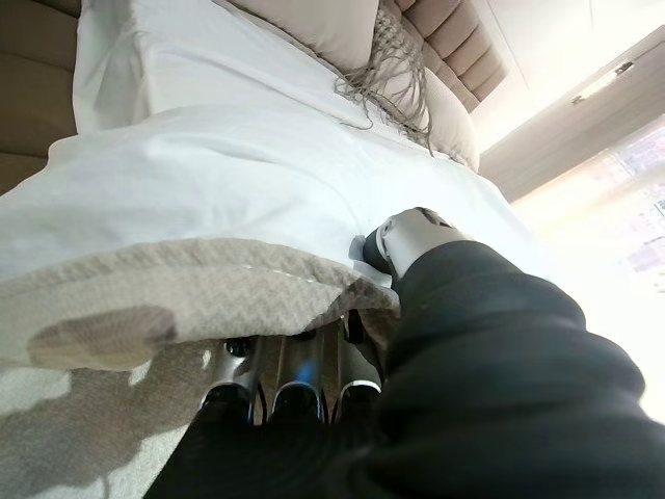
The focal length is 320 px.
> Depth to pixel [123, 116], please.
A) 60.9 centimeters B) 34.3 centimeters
B) 34.3 centimeters
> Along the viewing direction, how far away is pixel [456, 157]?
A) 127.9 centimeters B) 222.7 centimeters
A) 127.9 centimeters
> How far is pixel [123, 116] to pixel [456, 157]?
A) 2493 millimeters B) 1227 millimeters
B) 1227 millimeters
